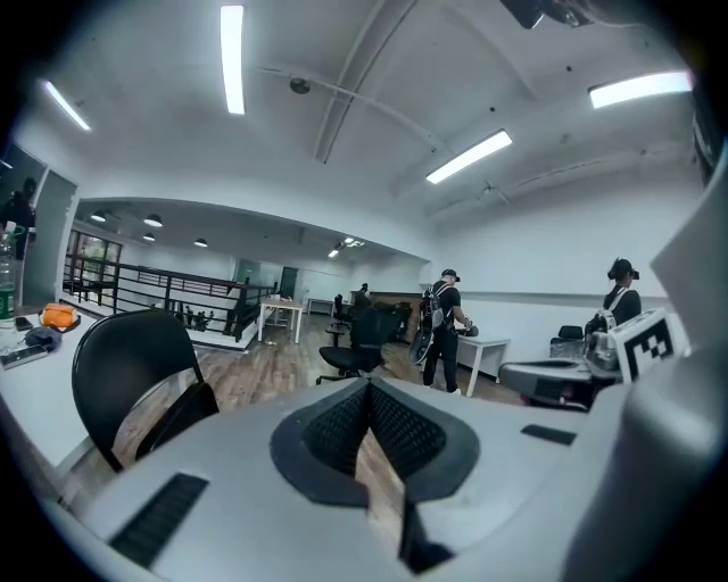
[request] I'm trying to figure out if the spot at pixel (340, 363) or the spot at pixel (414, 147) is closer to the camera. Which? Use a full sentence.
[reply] Out of the spot at pixel (340, 363) and the spot at pixel (414, 147), closest to the camera is the spot at pixel (340, 363).
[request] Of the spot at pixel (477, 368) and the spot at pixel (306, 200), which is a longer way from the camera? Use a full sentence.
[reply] Of the spot at pixel (477, 368) and the spot at pixel (306, 200), the more remote from the camera is the spot at pixel (306, 200).
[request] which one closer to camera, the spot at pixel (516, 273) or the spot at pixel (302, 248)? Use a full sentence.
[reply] The spot at pixel (516, 273) and the spot at pixel (302, 248) differ in depth, and the closer of them is the spot at pixel (516, 273).
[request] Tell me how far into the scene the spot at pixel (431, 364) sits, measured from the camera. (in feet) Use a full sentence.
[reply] In this image, the depth of the spot at pixel (431, 364) is roughly 6.7 ft.
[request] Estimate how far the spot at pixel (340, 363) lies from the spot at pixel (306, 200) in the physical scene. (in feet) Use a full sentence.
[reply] Going straight from the spot at pixel (306, 200) to the spot at pixel (340, 363) covers 8.6 ft.
